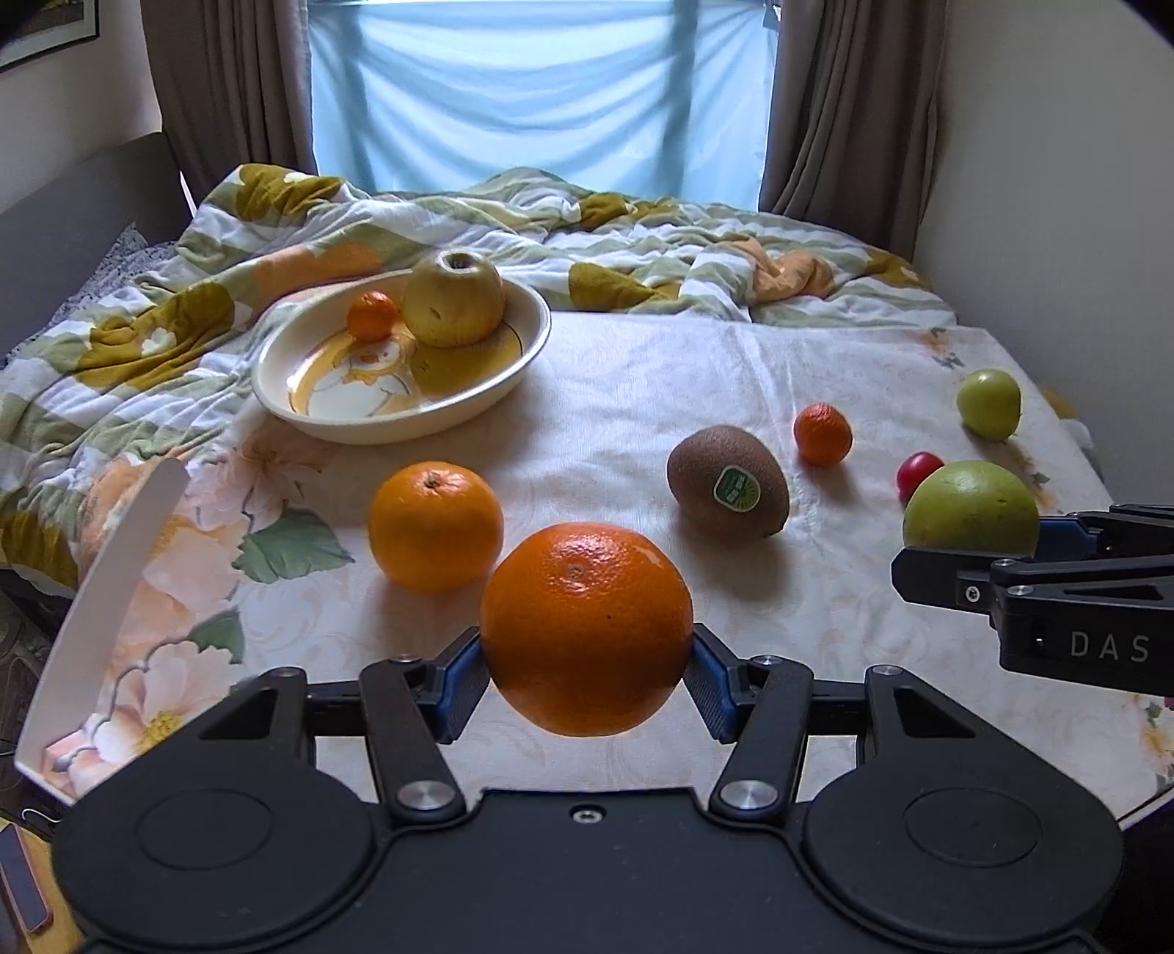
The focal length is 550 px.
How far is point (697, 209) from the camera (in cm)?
109.9
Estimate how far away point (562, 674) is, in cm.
11.4
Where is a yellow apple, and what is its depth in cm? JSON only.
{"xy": [453, 307], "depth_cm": 32.1}
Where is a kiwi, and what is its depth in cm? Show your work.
Pixel: (726, 481)
Edges: (699, 430), (758, 538)
Span in pixels = sqrt((758 - 699)^2 + (538 - 430)^2) = 123 px
Real span: about 5.7 cm
Distance = focal length * real span / span in pixels = 550 * 5.7 / 123 = 25.5 cm
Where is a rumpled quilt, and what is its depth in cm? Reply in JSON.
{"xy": [624, 243], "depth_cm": 97.9}
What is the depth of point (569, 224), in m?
1.04
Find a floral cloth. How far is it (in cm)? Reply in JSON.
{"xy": [646, 382], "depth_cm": 34.3}
